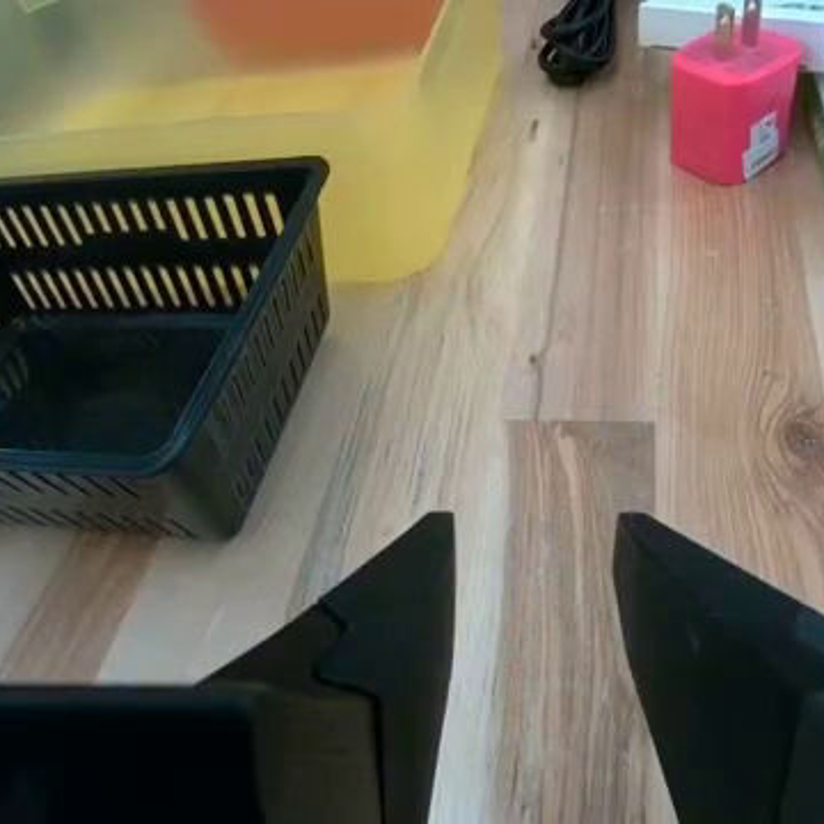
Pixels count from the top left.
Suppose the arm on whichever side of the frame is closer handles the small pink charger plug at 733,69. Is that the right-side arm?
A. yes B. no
A. yes
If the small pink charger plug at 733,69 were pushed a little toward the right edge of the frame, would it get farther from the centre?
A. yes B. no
A. yes
